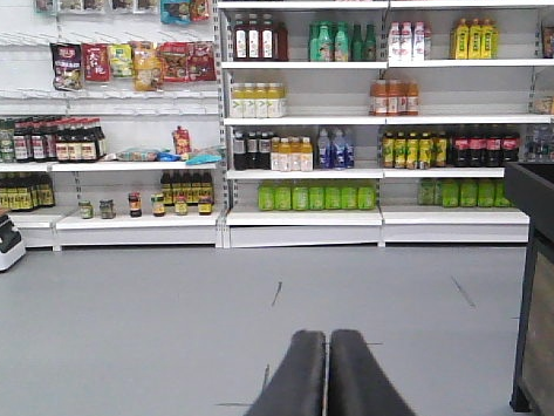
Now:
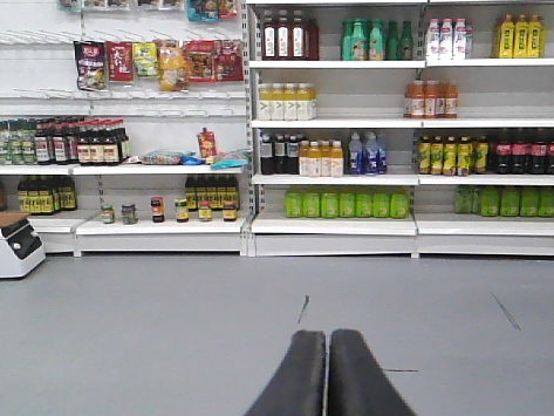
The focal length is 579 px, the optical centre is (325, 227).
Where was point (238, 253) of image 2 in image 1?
[213, 245]
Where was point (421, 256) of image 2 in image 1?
[386, 244]
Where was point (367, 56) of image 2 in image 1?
[333, 58]
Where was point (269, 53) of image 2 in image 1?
[241, 54]
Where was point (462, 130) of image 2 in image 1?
[422, 126]
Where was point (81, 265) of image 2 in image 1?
[61, 259]
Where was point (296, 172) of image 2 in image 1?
[268, 167]
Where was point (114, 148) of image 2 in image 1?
[91, 145]
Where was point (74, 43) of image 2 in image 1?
[51, 45]
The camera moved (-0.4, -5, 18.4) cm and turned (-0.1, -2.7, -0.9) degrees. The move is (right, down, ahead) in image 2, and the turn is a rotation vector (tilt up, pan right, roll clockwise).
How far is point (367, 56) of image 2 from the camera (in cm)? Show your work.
Match in image 1: (333, 58)
Lens distortion: small
Corrected for the turn = (333, 58) rotated by (0.1, 2.7, 0.9) degrees = (363, 57)
Shift in x = 363 - 367 = -4 px, too small to triangulate
Depth: about 280.2 cm
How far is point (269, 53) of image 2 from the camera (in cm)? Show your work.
Match in image 1: (241, 54)
Lens distortion: small
Corrected for the turn = (241, 54) rotated by (0.1, 2.7, 0.9) degrees = (271, 53)
Shift in x = 271 - 269 = 2 px, too small to triangulate
Depth: about 285.0 cm
